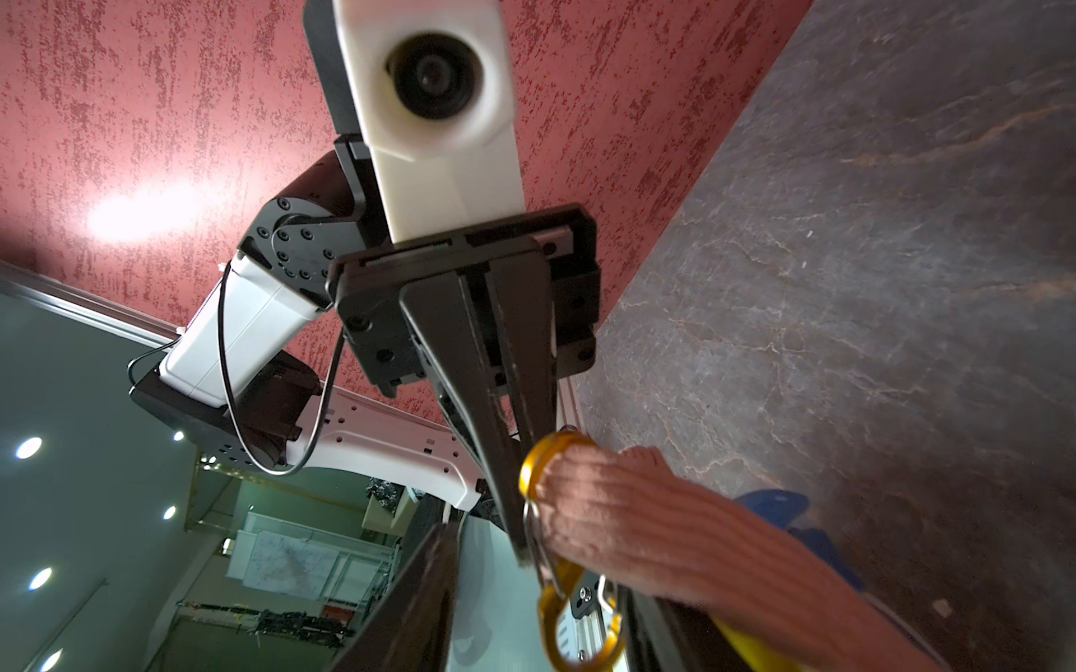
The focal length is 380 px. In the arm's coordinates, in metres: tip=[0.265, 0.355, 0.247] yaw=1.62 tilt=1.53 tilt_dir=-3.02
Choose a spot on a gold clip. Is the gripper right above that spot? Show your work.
Gold clip: pixel (565, 575)
Where the gripper would land: (533, 543)
Error right in the image ≈ 0.005 m
Error up in the image ≈ -0.007 m
Image right, in the arm's axes = (cos(yaw), sin(yaw)) = (cos(1.62), sin(1.62)) = (-0.049, 0.999)
Image up, in the arm's axes = (-sin(yaw), cos(yaw)) = (-0.999, -0.049)
Move = error right × image right + error up × image up = 0.005 × (-0.049, 0.999) + (-0.007) × (-0.999, -0.049) = (0.007, 0.005) m
Goal = tip + move = (0.265, 0.355) + (0.007, 0.005) = (0.272, 0.360) m
Distance to move = √(0.007² + 0.005²) = 0.009 m
Lined up (within 0.02 m)? 0.009 < 0.02, so yes
